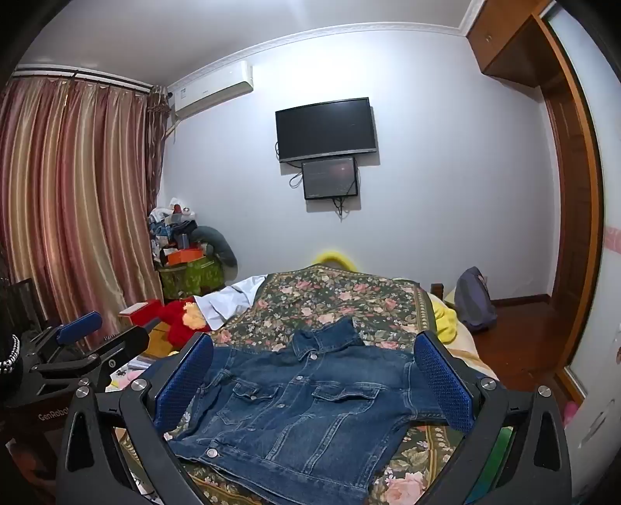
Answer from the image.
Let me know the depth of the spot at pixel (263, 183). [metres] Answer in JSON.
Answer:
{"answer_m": 1.85}
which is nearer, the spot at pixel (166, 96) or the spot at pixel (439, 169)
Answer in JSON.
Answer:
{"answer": "spot at pixel (439, 169)"}
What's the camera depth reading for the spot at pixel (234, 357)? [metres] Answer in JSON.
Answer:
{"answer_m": 0.63}
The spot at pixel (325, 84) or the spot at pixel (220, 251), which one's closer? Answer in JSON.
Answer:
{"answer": "spot at pixel (325, 84)"}
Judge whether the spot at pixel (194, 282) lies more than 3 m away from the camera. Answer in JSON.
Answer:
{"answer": false}
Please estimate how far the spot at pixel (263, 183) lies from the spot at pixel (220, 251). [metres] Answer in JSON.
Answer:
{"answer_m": 0.68}
